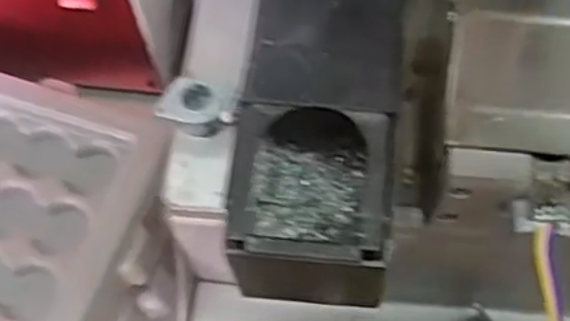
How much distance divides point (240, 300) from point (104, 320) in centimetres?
7.1

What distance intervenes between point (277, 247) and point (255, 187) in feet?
0.14

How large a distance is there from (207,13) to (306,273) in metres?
0.14

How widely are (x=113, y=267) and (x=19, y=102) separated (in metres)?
0.12

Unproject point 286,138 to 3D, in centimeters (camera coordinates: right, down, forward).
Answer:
(0.1, -0.9, 31.9)

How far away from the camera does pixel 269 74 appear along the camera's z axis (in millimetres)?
261

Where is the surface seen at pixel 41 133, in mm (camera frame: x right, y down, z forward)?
(-136, -15, 430)

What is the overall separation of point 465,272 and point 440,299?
0.02m

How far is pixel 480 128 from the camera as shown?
0.848 feet

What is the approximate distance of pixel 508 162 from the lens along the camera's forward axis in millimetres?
250

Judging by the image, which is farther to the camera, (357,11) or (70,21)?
(70,21)

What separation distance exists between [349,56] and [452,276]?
183 mm

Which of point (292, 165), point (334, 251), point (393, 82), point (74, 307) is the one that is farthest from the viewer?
point (74, 307)

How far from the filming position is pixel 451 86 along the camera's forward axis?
25.9 centimetres

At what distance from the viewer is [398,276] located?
16.01 inches

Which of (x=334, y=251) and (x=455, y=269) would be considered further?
(x=455, y=269)

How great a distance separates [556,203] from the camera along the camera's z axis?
25.2 cm

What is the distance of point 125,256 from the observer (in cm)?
39.0

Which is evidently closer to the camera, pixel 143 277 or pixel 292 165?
pixel 292 165

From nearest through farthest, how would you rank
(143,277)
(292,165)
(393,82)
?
(393,82) < (292,165) < (143,277)

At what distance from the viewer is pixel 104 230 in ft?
1.28

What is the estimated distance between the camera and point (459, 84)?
0.26 meters

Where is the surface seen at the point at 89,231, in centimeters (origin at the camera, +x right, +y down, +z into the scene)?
(-10.0, 3.6, 39.6)
